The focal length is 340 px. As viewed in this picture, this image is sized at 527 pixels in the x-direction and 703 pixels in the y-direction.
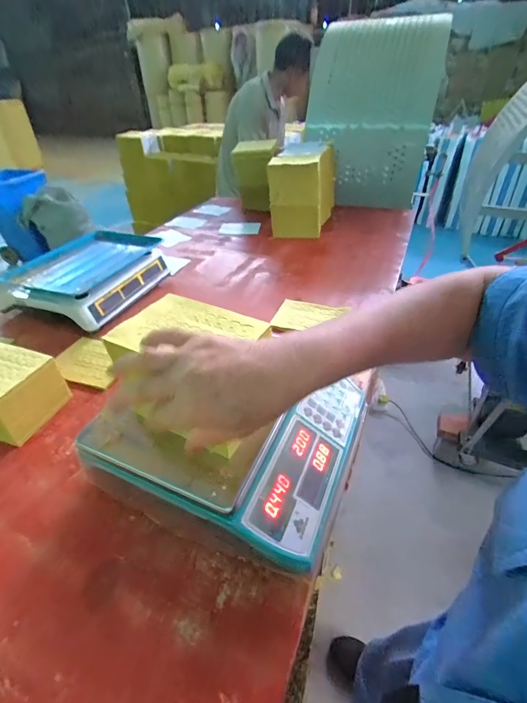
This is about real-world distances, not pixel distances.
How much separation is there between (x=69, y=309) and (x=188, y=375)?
0.602 m

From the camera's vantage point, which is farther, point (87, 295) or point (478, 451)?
point (478, 451)

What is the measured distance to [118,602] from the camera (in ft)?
1.252

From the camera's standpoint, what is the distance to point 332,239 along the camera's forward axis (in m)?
1.089

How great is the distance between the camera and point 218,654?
1.135 feet

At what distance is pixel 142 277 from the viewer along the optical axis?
0.853m

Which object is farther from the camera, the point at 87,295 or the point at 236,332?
the point at 87,295

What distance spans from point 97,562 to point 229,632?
17.8cm

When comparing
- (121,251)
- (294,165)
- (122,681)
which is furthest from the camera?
(294,165)

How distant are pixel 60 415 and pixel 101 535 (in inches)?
9.61

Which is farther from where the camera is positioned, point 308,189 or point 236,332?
point 308,189

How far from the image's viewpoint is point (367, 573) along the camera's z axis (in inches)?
45.99

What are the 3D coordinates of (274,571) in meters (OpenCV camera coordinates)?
(0.012, 0.250, 0.389)

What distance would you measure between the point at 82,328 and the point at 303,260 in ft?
2.063

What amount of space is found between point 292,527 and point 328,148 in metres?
1.186

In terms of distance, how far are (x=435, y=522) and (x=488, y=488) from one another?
10.10 inches

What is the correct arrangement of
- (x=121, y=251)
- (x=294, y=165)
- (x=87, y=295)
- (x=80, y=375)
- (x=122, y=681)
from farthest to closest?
(x=294, y=165), (x=121, y=251), (x=87, y=295), (x=80, y=375), (x=122, y=681)

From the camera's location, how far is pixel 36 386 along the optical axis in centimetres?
53.9

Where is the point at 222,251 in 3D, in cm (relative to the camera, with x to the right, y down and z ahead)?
(-12.9, -31.1, 106.4)

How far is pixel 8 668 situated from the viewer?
339mm

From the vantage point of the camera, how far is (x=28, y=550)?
42.3 cm

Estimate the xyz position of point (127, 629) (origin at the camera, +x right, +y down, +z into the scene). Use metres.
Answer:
(-0.144, 0.295, 0.363)

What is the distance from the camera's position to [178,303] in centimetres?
44.7
